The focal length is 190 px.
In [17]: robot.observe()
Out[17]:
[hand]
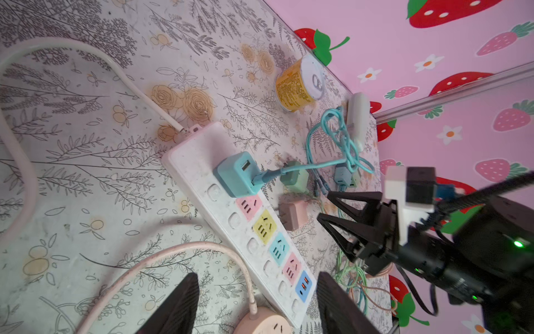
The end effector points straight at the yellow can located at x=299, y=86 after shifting 0.07 m right and 0.07 m up.
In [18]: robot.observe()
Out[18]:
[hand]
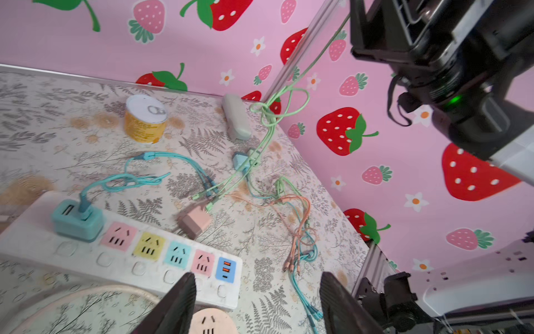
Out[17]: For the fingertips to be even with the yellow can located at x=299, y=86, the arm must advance 0.28 m.
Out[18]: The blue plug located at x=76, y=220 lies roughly 0.24 m from the fingertips.
